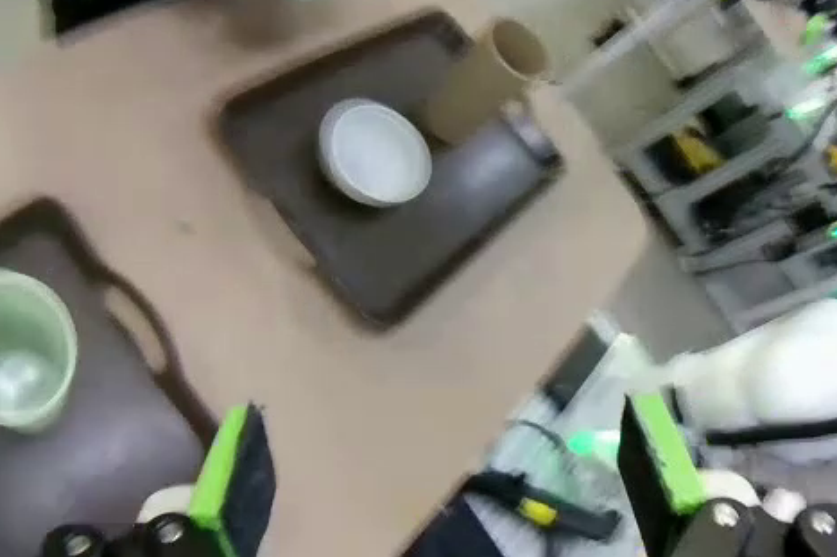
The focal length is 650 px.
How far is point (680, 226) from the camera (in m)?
2.45
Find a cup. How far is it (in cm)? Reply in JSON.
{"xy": [488, 81], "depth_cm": 67.9}
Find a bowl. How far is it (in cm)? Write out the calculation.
Pixel: (375, 158)
Endpoints: (330, 110), (416, 196)
Apparent size = √((416 - 330)² + (196 - 110)²) = 122 px
Actual size ≈ 12.7 cm
Depth = focal length × actual size / apparent size = 650 × 12.7 / 122 = 67.7 cm
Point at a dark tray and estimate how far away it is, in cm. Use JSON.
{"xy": [124, 441], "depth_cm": 45.6}
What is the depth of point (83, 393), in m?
0.45
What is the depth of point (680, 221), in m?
2.44
